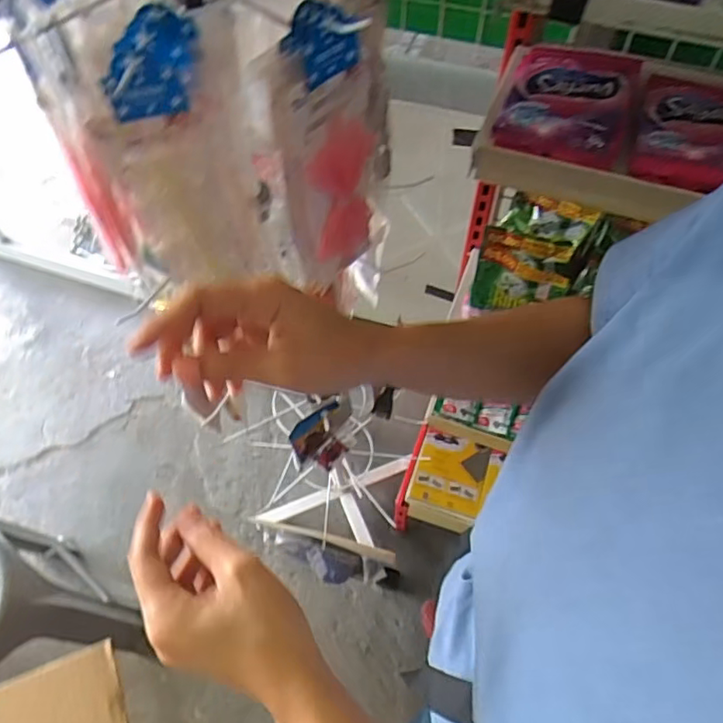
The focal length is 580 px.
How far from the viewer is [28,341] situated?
1.798 m

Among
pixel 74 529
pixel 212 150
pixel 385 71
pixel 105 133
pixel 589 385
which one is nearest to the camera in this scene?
pixel 589 385

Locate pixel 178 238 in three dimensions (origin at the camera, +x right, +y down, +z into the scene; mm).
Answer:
(-154, -104, 490)

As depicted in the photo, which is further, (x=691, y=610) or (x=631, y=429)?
(x=631, y=429)

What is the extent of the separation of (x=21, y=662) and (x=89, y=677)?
31.16 inches

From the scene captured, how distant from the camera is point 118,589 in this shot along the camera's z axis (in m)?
1.411

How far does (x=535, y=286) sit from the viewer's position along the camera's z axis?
2.702 feet

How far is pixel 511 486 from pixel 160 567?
0.225 meters

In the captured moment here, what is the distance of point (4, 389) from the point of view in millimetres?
1709

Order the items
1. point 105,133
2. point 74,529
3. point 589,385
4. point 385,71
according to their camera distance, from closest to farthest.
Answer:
point 589,385
point 105,133
point 385,71
point 74,529

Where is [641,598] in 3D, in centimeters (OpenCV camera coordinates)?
(12.3, 10.4, 25.5)

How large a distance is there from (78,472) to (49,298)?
0.649 m

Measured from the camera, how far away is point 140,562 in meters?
0.324

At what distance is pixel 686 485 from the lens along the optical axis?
263 mm

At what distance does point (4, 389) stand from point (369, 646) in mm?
1279

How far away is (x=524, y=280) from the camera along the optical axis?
0.826m

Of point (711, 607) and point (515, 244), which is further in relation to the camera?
point (515, 244)

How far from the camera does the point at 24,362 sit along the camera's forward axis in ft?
5.759

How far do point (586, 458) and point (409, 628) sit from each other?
1.167 m

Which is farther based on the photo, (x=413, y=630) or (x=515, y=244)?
(x=413, y=630)

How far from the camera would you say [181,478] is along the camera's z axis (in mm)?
1513

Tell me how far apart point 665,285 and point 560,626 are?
0.617 ft

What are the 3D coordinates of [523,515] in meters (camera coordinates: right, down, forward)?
(0.100, 0.095, 0.359)
